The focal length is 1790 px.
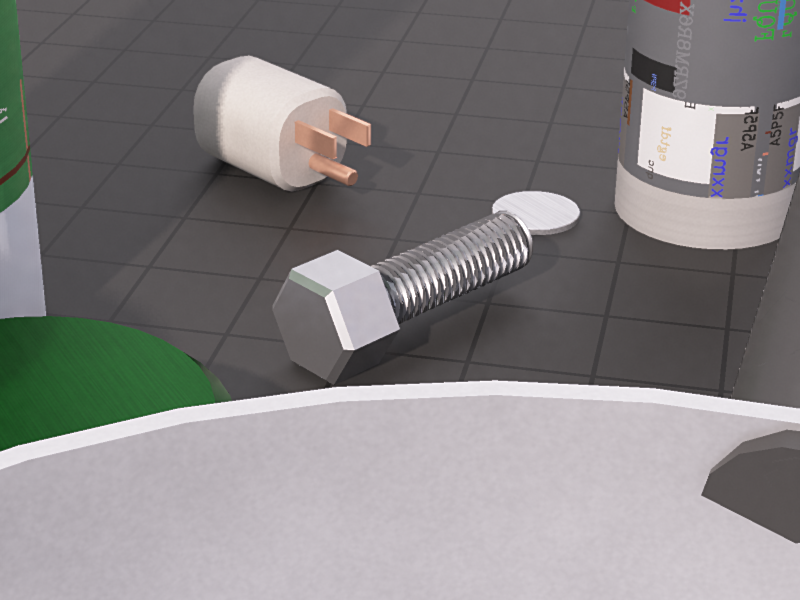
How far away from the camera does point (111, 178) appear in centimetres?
51.7

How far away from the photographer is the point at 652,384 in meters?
0.419

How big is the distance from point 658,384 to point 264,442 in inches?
9.37

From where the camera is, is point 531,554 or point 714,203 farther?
point 714,203

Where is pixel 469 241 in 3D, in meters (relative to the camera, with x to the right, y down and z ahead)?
(0.017, -0.014, 0.440)

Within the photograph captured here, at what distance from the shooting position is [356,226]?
49.0cm

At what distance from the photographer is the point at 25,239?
41.8 centimetres

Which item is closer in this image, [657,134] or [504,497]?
[504,497]

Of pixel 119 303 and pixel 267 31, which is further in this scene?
pixel 267 31

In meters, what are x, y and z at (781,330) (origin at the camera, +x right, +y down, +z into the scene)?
(0.044, 0.004, 0.206)

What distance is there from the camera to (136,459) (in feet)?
0.618

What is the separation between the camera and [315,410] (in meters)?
0.193

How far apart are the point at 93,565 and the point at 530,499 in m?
0.049

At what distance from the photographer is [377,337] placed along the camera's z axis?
1.348 feet

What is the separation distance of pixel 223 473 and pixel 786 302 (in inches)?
2.73

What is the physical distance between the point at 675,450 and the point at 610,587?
20 mm

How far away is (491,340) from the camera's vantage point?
436mm

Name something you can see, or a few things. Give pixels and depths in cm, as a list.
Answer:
- charger (275, 124): 49.4 cm
